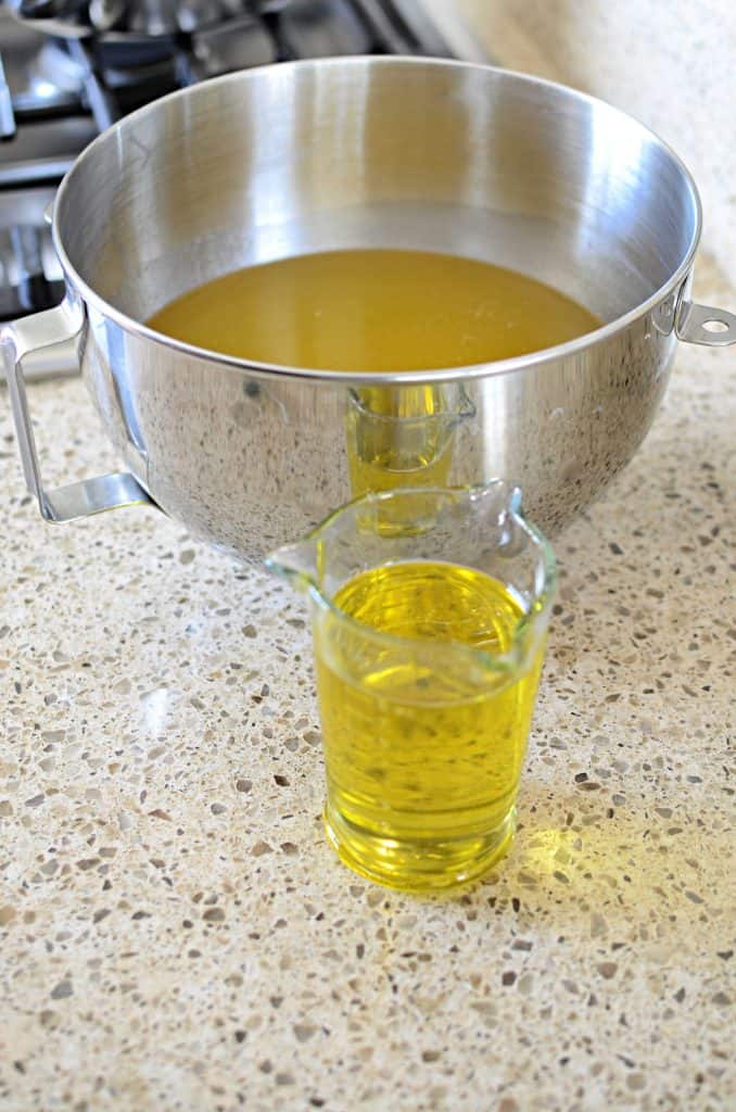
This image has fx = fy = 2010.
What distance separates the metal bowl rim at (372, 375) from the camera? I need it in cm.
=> approx. 66.6cm
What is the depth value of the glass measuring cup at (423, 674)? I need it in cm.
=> approx. 62.5cm
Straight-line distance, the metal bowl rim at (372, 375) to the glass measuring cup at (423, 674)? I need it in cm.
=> approx. 10.6cm
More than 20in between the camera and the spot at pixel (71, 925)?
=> yes
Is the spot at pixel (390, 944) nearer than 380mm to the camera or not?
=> no
